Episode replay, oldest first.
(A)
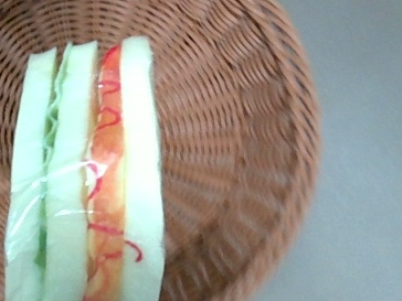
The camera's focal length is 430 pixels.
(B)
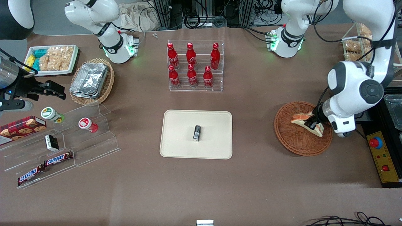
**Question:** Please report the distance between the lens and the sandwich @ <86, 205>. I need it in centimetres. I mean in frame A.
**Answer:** 12.7 centimeters

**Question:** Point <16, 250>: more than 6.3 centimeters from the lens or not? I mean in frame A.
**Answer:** yep

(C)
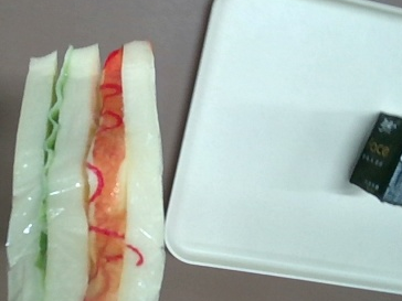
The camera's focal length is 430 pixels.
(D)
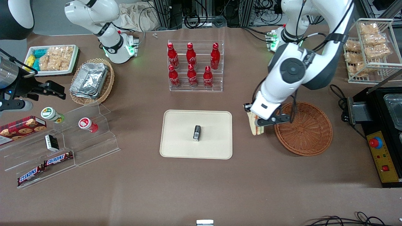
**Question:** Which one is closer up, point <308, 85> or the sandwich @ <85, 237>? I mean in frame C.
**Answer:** the sandwich @ <85, 237>

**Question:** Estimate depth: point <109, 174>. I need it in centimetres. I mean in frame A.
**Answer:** 13.3 centimeters

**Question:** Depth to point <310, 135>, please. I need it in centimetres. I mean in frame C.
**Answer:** 41.2 centimeters

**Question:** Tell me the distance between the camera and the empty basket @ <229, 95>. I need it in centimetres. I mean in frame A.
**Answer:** 30.2 centimeters

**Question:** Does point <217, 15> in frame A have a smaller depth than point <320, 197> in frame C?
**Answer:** yep

